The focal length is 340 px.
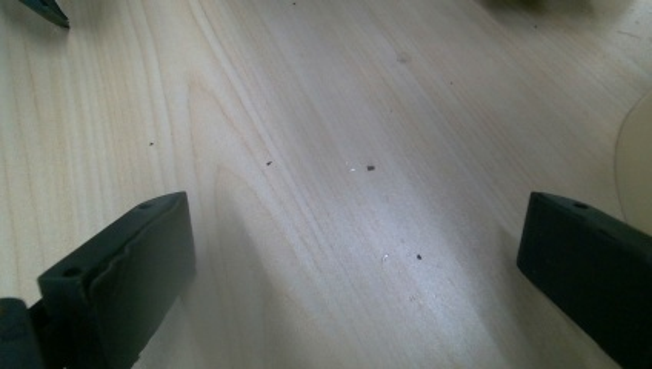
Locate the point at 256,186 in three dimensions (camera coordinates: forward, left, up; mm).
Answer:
(108, 22, -1)

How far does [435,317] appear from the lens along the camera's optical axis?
9.0cm

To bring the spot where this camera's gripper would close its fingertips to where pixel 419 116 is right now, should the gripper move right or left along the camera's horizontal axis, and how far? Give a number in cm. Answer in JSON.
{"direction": "right", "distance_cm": 2.5}

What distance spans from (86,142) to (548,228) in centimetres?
14.2

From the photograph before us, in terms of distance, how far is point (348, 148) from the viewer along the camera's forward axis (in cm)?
11.5

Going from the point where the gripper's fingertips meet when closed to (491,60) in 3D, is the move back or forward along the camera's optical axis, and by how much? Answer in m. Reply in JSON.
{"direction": "forward", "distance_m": 0.020}

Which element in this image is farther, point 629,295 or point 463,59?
point 463,59

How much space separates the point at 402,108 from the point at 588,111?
6.8cm

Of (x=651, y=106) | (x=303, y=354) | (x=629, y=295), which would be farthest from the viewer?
(x=651, y=106)

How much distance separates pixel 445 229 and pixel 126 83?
0.418 ft

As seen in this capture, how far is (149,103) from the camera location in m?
0.123

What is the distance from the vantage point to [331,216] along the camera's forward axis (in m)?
0.103

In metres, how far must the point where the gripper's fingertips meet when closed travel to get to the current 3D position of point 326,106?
0.037

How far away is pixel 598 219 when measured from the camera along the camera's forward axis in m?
0.068

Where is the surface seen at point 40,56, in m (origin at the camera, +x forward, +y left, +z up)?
(0.135, 0.115, 0.052)

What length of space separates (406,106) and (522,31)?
0.067m

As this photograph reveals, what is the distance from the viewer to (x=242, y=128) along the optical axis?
0.118m

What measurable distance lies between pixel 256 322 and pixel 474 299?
6.0cm

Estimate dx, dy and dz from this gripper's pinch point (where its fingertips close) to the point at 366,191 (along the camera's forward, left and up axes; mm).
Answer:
(-5, -4, 4)

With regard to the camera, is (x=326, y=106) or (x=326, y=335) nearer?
(x=326, y=335)

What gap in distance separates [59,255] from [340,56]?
0.385 ft

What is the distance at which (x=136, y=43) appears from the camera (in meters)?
0.137

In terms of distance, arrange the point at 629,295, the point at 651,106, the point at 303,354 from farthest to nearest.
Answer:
the point at 651,106
the point at 303,354
the point at 629,295

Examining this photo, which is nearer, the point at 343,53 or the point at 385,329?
the point at 385,329

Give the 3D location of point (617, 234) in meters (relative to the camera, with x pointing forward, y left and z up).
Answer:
(0.062, -0.055, -0.010)

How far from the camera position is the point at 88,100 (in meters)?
0.124

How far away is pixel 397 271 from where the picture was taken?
9.6cm
